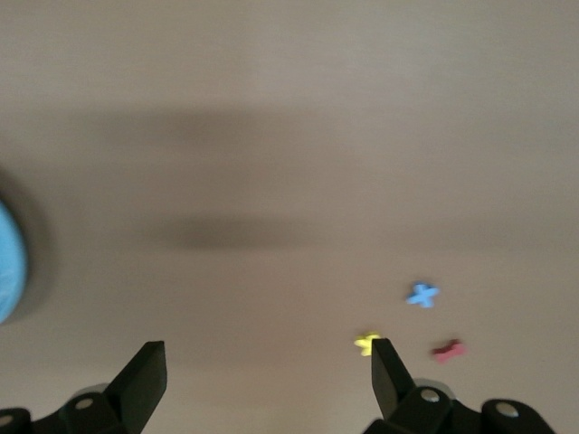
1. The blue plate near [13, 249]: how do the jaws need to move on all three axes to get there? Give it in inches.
left: 9.6, then up: 0.5, then forward: 6.4
